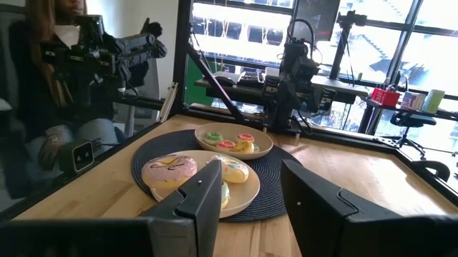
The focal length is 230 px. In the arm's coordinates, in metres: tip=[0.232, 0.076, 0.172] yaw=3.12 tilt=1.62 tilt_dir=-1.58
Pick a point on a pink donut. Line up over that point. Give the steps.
Pink donut: pixel (169, 170)
Spot straight below the gripper: below the picture
Gap right in the picture: about -0.089 m
Gap up in the picture: about 0.206 m
Picture right, in the arm's axes = (cos(yaw), sin(yaw)) = (cos(3.12), sin(3.12)) = (-1.000, 0.022)
Picture up, in the arm's axes = (-sin(yaw), cos(yaw)) = (-0.022, -1.000)
Move = gap right * picture right + gap up * picture up = -0.089 * (-1.000, 0.022) + 0.206 * (-0.022, -1.000) = (0.084, -0.208) m
New position = tip + move = (0.232, 0.076) + (0.084, -0.208) = (0.316, -0.132) m
Distance to move = sqrt(0.084^2 + (-0.208)^2) = 0.224 m
Already lined up (within 0.02 m)? 0.224 >= 0.02, so no
